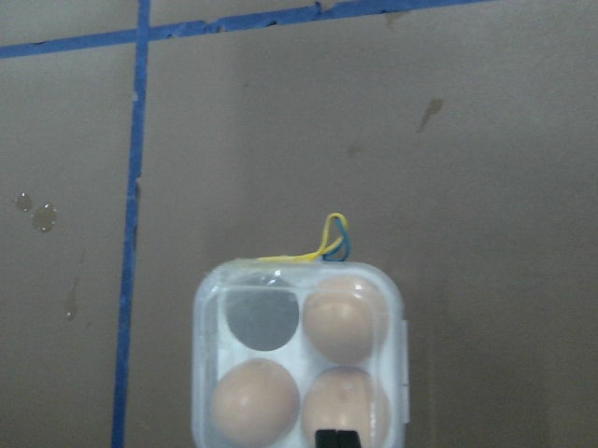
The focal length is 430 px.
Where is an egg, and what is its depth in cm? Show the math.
Position in the image: (358, 322)
Edges: (317, 348), (374, 287)
Size in pixels = √((374 − 317)² + (348 − 287)²) = 83 px
Physical size ≈ 4.3 cm
Depth = focal length × physical size / size in pixels = 430 × 4.3 / 83 = 22.3 cm
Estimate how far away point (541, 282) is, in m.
0.226
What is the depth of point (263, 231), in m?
0.271
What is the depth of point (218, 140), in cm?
28.3
